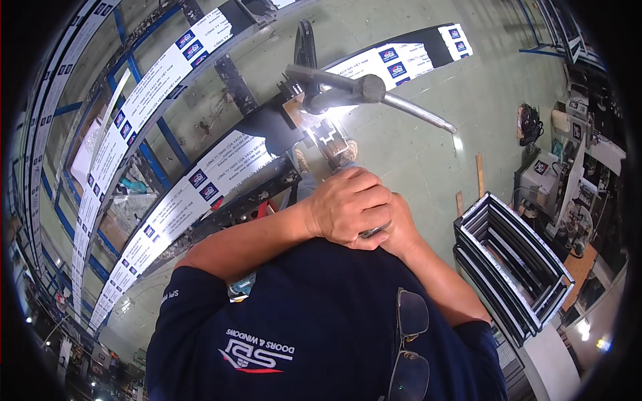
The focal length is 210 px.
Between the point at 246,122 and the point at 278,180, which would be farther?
the point at 278,180

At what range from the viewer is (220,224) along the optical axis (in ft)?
1.70

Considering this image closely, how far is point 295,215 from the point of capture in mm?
315

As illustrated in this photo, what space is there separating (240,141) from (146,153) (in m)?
0.32

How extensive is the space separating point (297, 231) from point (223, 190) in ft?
0.75

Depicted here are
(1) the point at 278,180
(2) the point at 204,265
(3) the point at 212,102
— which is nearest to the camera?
(2) the point at 204,265

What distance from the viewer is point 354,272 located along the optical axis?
25.7 cm

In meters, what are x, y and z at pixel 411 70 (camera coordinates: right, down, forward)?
(0.210, -0.306, 0.361)

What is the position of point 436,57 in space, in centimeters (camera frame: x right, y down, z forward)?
(28.5, -36.2, 34.5)

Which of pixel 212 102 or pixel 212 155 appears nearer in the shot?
pixel 212 155

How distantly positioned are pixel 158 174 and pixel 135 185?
21.8cm

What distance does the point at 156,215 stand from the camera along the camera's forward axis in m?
0.42

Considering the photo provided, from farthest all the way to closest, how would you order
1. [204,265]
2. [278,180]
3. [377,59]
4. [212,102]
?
[212,102] → [278,180] → [377,59] → [204,265]

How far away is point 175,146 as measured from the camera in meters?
0.94

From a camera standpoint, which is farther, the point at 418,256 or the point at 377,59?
the point at 377,59

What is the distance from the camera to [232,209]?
50.7 cm

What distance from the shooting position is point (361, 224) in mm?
262

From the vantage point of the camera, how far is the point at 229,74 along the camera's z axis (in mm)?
355

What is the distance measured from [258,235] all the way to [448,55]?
0.61m

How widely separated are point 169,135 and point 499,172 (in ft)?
10.20

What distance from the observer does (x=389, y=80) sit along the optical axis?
1.209ft

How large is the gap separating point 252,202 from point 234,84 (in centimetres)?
29.4

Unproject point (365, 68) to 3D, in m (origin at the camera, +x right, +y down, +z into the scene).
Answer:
(0.095, -0.282, 0.351)
